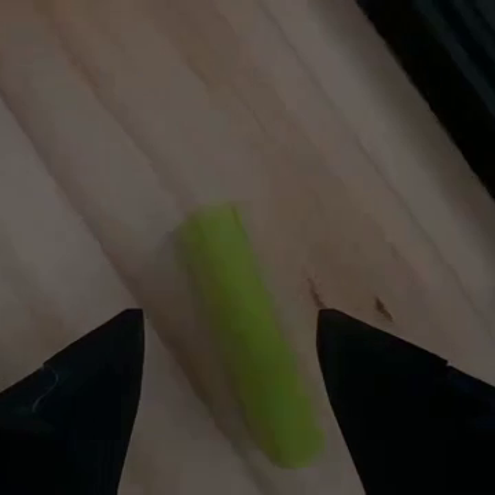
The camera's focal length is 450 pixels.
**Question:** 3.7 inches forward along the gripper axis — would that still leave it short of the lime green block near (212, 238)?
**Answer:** no

